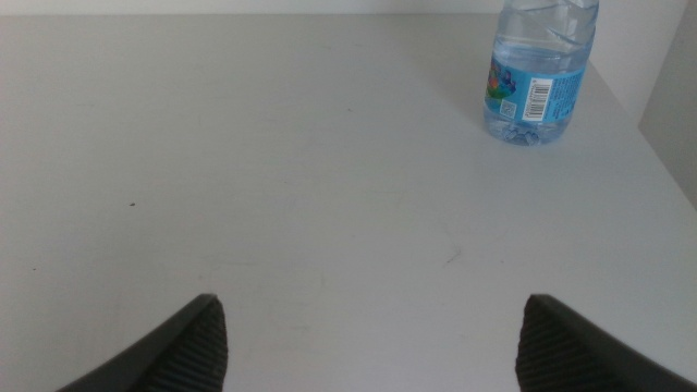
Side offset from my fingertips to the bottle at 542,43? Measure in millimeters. Roughly 119 mm to the right.
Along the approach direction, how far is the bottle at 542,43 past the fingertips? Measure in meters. Looks like 0.238 m.
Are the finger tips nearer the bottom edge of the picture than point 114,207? Yes.
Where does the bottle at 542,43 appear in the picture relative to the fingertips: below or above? The bottle at 542,43 appears above the fingertips in the picture.
